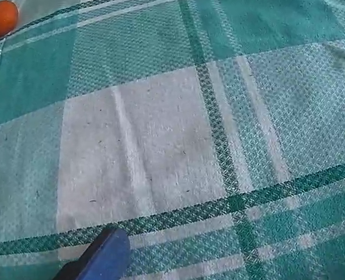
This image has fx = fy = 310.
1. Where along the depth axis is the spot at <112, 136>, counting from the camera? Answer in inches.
Around 5.7 in.
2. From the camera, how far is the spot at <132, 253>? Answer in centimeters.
Around 11.3 cm.
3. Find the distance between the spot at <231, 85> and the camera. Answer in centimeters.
Around 14.6 cm.
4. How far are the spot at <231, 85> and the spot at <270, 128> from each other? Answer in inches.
Around 1.2 in.
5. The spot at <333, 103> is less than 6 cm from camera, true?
No.
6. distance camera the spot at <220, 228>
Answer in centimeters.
Around 11.1 cm.
